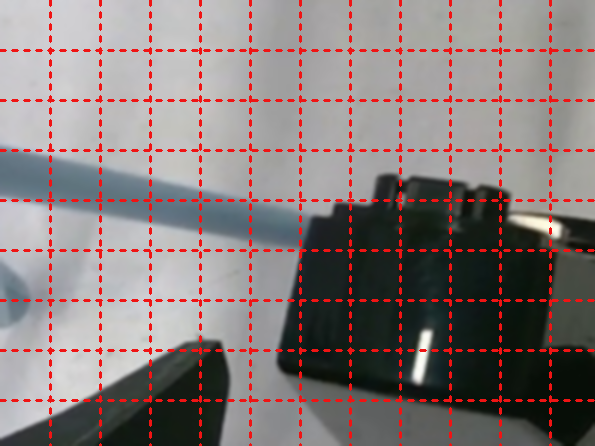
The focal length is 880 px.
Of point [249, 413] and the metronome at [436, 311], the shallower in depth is the metronome at [436, 311].
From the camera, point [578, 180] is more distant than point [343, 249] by 18.5 cm.
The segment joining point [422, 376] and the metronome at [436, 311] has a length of 0.9 cm.
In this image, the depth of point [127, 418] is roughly 11.2 cm.
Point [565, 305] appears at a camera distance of 12.4 cm.
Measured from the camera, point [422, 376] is 11.8 cm away.
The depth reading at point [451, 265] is 12.1 cm.
